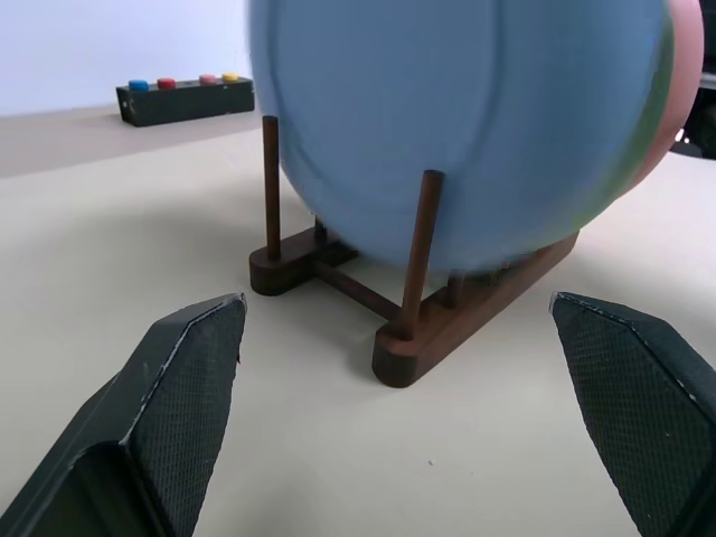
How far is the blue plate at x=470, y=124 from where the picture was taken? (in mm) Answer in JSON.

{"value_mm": 156}

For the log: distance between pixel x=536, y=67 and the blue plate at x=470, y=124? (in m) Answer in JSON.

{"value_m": 0.027}

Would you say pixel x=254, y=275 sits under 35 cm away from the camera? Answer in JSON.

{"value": true}

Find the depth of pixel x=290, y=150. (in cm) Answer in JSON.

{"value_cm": 22.8}

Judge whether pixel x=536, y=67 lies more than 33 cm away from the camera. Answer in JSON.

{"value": false}

